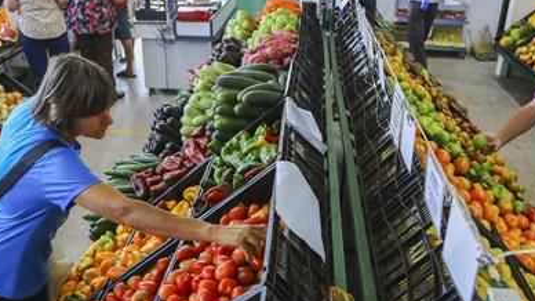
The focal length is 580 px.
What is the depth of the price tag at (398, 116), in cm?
202.1
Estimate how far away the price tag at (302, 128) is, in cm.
255.5
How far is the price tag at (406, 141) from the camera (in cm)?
181.7
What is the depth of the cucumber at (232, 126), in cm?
327.1
